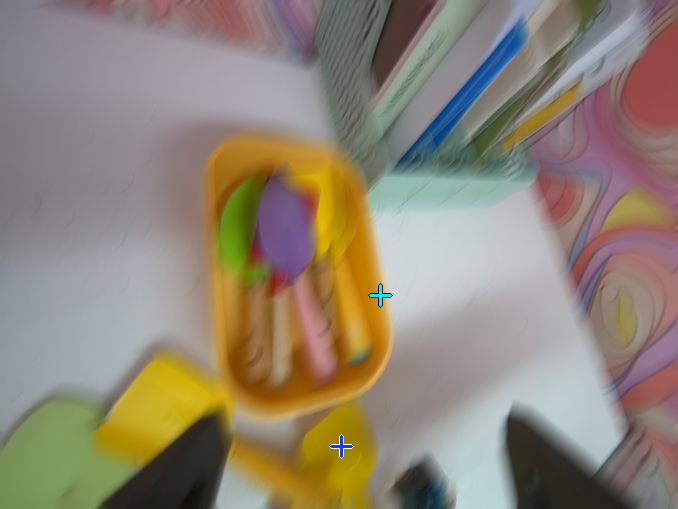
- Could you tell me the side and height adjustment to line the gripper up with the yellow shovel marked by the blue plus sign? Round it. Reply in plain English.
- Shift 2 cm to the left and 21 cm down.
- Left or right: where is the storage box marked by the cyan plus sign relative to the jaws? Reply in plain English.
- My answer: right.
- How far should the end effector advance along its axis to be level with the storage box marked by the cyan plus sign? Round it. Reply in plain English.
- Roughly 20 cm ahead of the tips.
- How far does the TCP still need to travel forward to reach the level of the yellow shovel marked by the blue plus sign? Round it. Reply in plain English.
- Approx. 13 cm.
